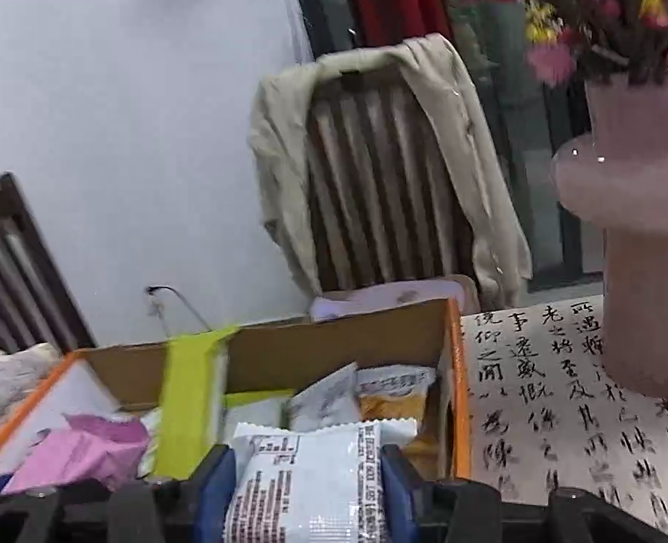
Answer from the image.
1. is point [266, 111] closer than 30 inches to the camera
Reply YES or NO.
NO
2. What's the z-distance of the white packet at [305, 504] from the camera? A rough figure will do. Reply in plain English.
The camera sees the white packet at [305, 504] at a depth of 4 inches.
3. Give me the difference in range between point [296, 17] and point [642, 365], the first being farther. A rough figure will do. Reply in plain English.
With point [642, 365] set to zero depth, point [296, 17] sits at 49 inches.
